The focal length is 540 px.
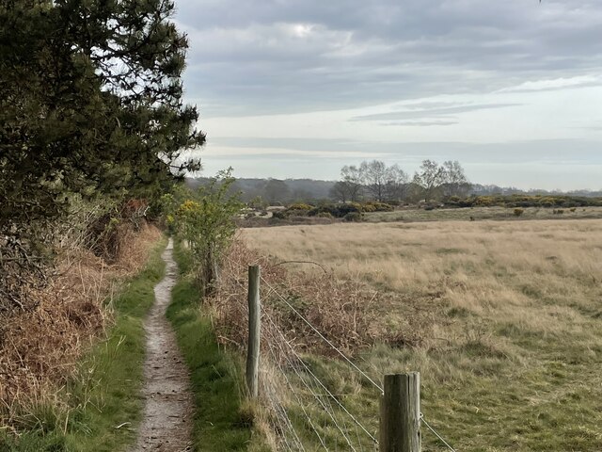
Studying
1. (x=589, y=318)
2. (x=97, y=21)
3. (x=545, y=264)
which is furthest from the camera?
(x=545, y=264)

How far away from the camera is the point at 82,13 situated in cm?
509

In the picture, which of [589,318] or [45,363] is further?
[589,318]

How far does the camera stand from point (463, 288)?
14750 millimetres

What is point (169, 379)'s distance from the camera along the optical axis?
7.84 m

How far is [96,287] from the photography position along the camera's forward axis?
9938mm

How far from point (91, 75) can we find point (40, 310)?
3.51 m

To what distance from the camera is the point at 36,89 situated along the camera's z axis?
514 cm

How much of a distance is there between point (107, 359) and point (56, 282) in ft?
4.76

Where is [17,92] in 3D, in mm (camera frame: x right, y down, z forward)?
(-2782, -1305, 5277)

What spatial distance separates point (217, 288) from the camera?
10430 millimetres

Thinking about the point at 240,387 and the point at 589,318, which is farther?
the point at 589,318

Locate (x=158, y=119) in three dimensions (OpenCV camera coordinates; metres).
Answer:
(-1.61, -1.21, 6.07)

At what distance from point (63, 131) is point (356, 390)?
16.3ft

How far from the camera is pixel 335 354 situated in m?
8.86

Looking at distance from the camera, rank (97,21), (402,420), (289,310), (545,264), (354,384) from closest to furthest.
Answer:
1. (402,420)
2. (97,21)
3. (354,384)
4. (289,310)
5. (545,264)

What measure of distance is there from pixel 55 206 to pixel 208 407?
289cm

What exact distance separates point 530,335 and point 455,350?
2149 mm

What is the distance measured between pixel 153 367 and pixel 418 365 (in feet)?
13.4

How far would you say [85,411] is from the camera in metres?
5.96

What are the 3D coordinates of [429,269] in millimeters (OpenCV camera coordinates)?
(4344, 1480, 18203)

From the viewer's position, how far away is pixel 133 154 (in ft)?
17.5

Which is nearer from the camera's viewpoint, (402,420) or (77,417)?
(402,420)
